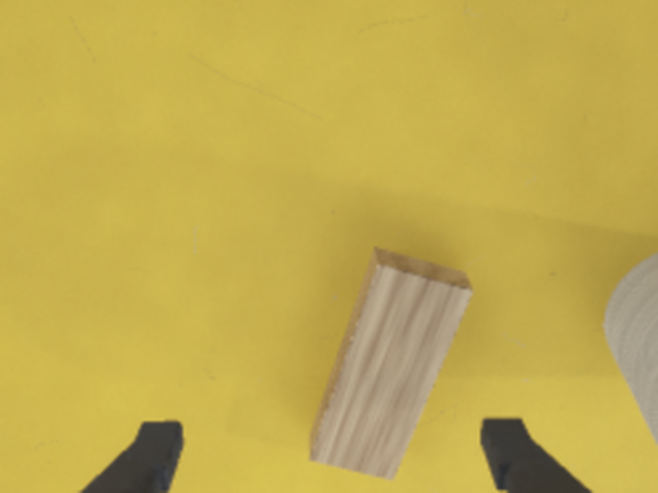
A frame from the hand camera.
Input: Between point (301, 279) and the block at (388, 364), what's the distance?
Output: About 49mm apart.
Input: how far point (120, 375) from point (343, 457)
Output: 103mm
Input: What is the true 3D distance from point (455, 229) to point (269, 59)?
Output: Straight line: 95mm.
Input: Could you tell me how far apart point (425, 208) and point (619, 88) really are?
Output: I'd say 81mm.
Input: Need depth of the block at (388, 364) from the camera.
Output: Roughly 275mm.
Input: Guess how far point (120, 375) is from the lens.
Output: Around 299mm.
